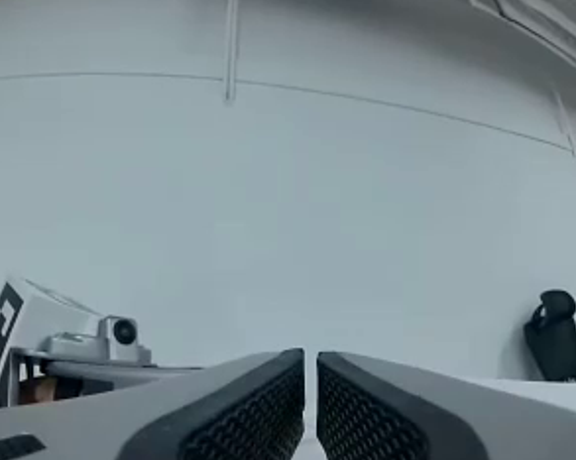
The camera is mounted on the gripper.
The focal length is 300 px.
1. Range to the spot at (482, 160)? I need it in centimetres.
Around 143.4cm.
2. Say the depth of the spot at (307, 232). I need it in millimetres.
Around 1126mm.
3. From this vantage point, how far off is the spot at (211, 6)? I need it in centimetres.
Around 131.9cm.
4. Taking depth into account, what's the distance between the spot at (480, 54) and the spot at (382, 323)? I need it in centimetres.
Around 202.4cm.
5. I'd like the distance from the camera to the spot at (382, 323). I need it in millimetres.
Around 1104mm.
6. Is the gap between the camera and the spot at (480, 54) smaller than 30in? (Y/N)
N.
